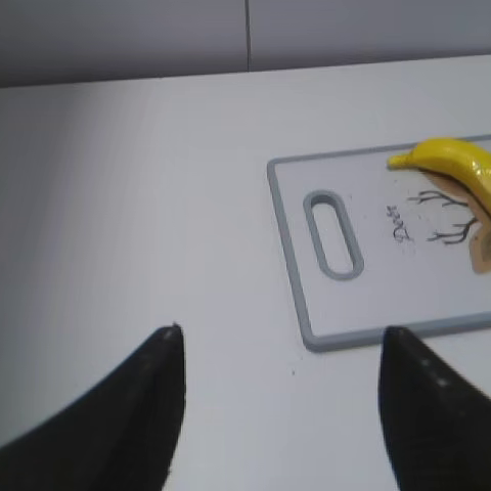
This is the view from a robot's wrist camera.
- the banana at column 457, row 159 forward distance from tips along the tool axis: 39.3 cm
- the banana lateral side relative to the gripper: Right
